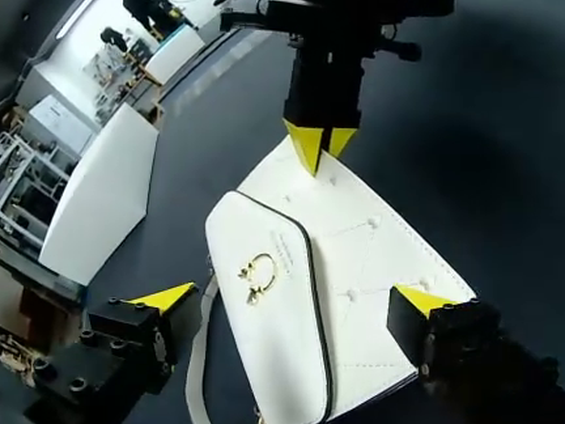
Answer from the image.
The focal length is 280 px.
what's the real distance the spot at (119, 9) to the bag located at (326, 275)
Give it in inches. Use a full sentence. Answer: Taking depth into account, the spot at (119, 9) and the bag located at (326, 275) are 230.5in apart.
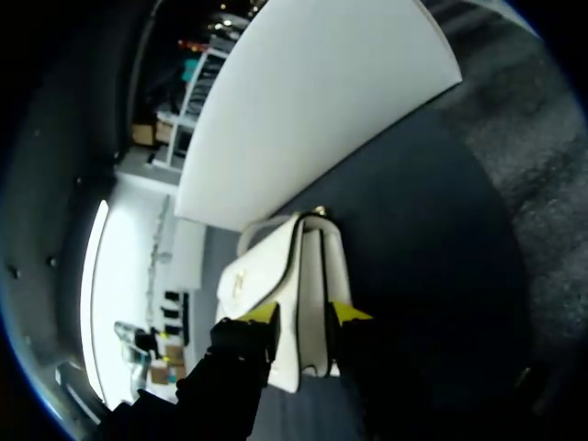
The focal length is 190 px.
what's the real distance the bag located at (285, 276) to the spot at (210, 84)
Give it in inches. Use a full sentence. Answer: Taking depth into account, the bag located at (285, 276) and the spot at (210, 84) are 102.5in apart.
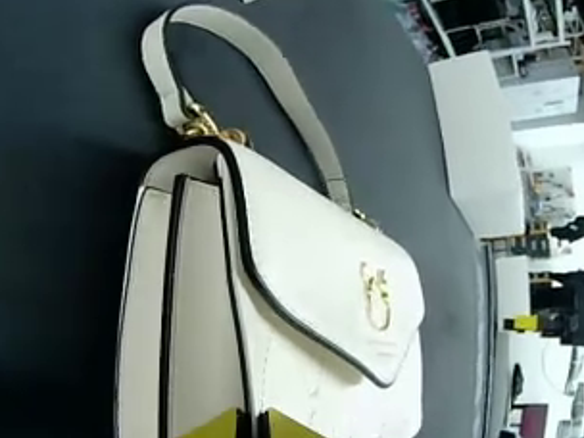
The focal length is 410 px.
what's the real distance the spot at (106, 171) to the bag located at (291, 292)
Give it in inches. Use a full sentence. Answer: Taking depth into account, the spot at (106, 171) and the bag located at (291, 292) are 3.4in apart.
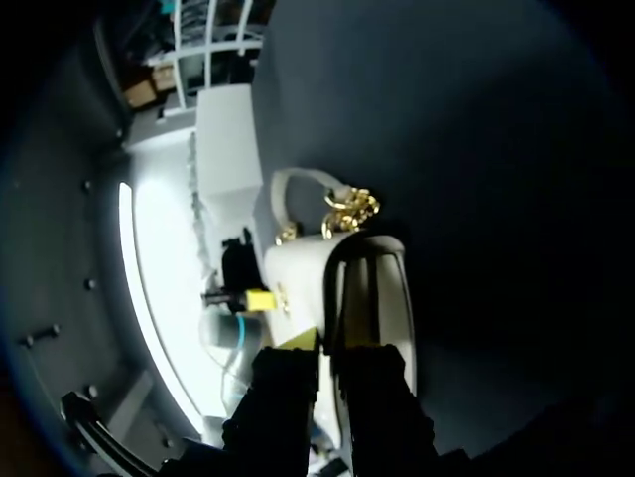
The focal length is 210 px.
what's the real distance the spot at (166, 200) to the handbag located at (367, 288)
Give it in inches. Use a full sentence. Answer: Taking depth into account, the spot at (166, 200) and the handbag located at (367, 288) are 121.6in apart.
